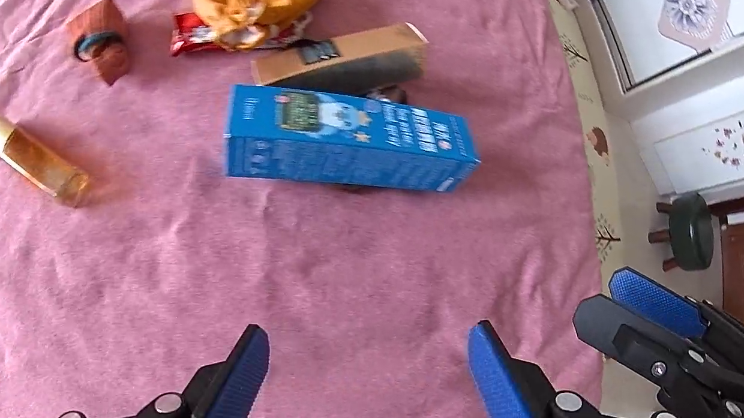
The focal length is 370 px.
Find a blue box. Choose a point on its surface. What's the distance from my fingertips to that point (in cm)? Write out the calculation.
Where the fingertips would meet: pixel (368, 333), depth ≈ 13.1 cm
Blue box: pixel (282, 132), depth ≈ 20.8 cm
Forward = object depth - fingertip depth = 20.8 - 13.1 = 7.7 cm
Right of the fingertips ≈ -5.1 cm
Down from the fingertips ≈ -9.7 cm
Total distance = sqrt(forward^2 + right^2 + down^2) = sqrt(7.7^2 + (-5.1)^2 + (-9.7)^2) = 13.4 cm
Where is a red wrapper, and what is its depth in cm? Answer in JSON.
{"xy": [192, 35], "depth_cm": 24.0}
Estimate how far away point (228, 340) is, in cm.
23.8
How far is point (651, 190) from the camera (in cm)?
131.6
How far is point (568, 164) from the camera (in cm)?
37.9
